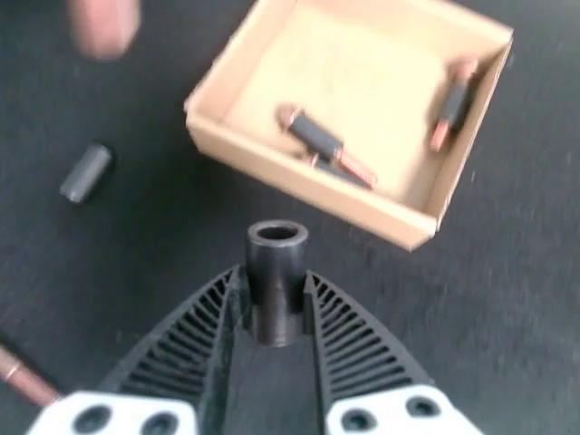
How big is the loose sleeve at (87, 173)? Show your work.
True size ~ 4.4 cm
Edges: (68, 200), (108, 145)
Size in pixels = sqrt((108 - 68)**2 + (200 - 145)**2) = 68 px
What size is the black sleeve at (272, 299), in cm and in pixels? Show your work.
True size ~ 4.0 cm
Edges: (270, 345), (278, 219)
Size in pixels = sqrt((278 - 270)**2 + (345 - 219)**2) = 126 px
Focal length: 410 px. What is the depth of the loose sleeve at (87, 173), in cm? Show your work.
Distance from the camera = focal length * true size / size in pixels = 410 * 4.4 / 68 = 26.5 cm
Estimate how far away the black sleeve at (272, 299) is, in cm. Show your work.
Distance from the camera = focal length * true size / size in pixels = 410 * 4.0 / 126 = 13.0 cm
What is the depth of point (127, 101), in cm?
27.7
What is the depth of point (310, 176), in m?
0.23
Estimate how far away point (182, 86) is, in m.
0.28
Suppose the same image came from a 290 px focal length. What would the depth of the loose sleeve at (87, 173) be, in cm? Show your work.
Distance from the camera = focal length * true size / size in pixels = 290 * 4.4 / 68 = 18.8 cm
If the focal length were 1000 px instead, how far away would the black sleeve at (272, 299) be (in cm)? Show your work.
Distance from the camera = focal length * true size / size in pixels = 1000 * 4.0 / 126 = 31.7 cm
